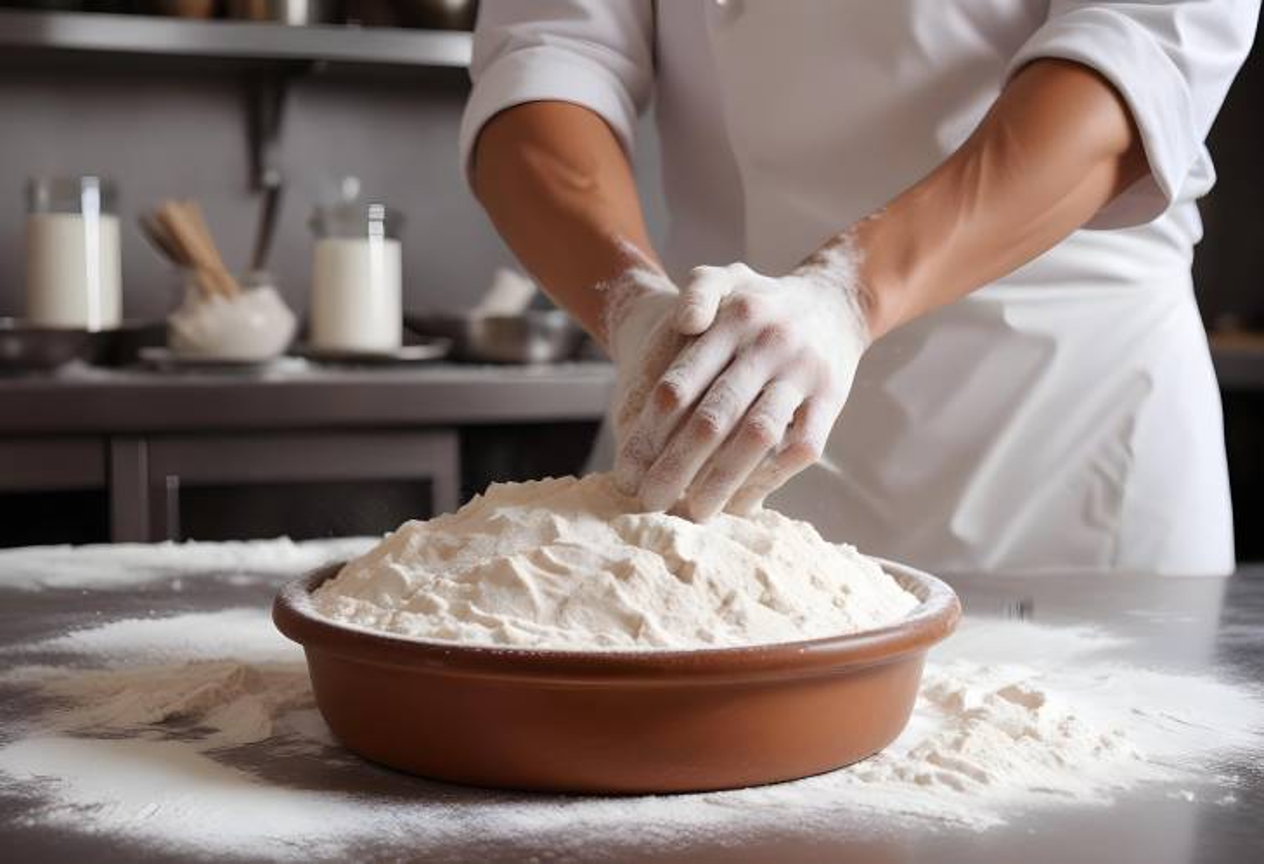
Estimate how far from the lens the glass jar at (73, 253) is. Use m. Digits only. 2.77
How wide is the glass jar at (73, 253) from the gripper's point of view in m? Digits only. 0.11
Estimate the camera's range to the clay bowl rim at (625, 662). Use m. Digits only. 1.28
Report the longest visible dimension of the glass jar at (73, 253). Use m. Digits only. 0.17
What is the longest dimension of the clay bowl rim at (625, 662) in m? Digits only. 0.35
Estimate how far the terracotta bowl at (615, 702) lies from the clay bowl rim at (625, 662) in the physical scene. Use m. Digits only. 0.03
